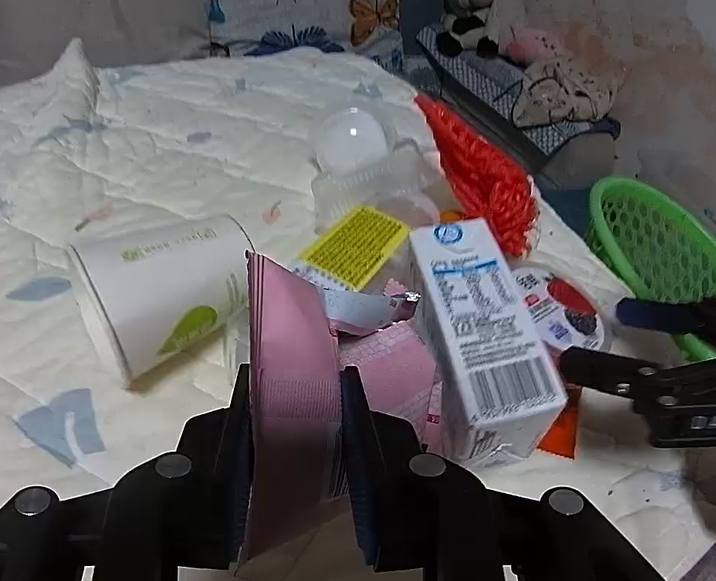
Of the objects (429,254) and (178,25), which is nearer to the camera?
(429,254)

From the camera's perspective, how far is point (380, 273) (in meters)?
0.223

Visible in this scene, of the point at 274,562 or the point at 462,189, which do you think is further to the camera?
the point at 462,189

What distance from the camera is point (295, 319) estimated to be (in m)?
0.114

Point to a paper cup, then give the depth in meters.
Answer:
[158, 286], 0.185 meters

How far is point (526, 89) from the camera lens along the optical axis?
3.474ft

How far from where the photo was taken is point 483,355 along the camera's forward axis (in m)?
0.176

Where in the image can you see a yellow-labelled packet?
(356,247)

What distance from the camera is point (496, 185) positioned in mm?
254

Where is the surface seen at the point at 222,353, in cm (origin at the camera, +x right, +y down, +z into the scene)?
(-7.0, 3.3, 23.3)

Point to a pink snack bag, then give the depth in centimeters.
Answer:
(295, 352), 11.2 centimeters

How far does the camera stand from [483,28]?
1.172m

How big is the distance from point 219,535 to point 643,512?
0.824ft

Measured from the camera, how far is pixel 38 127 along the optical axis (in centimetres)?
33.2

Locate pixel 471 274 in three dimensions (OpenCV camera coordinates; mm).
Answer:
(50, -7, 200)

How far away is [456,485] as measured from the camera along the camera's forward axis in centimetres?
7.4

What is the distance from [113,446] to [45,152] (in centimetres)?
26.8

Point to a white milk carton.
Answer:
[483,339]

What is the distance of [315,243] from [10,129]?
35.8 cm

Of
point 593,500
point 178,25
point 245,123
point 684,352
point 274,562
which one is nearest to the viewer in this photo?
point 274,562

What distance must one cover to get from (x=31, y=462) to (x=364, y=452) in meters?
0.176
